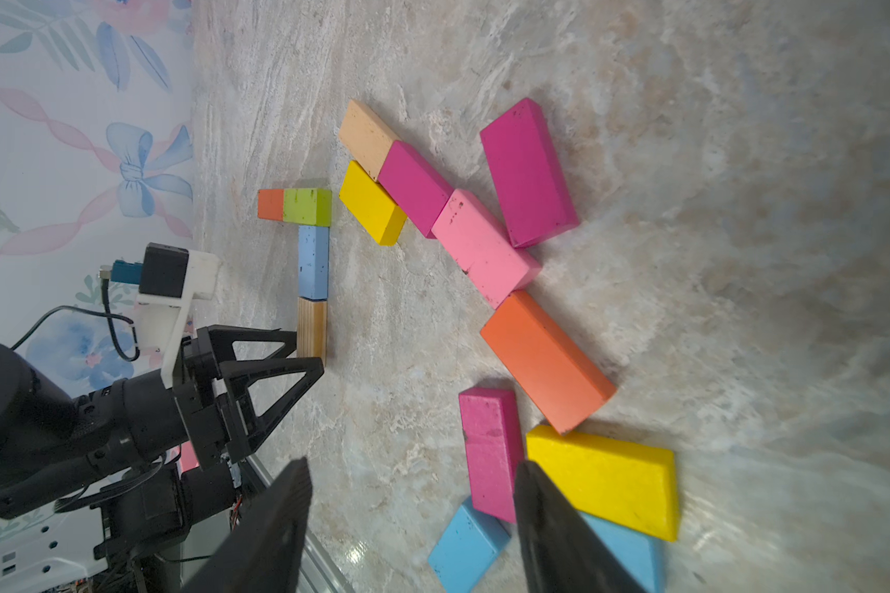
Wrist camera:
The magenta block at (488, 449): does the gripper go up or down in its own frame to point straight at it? down
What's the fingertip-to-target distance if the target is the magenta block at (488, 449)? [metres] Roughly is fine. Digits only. 0.11
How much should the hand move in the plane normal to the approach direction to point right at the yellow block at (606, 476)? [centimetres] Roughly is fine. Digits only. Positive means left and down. -8, 5
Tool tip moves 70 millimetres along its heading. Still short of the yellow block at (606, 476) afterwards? No
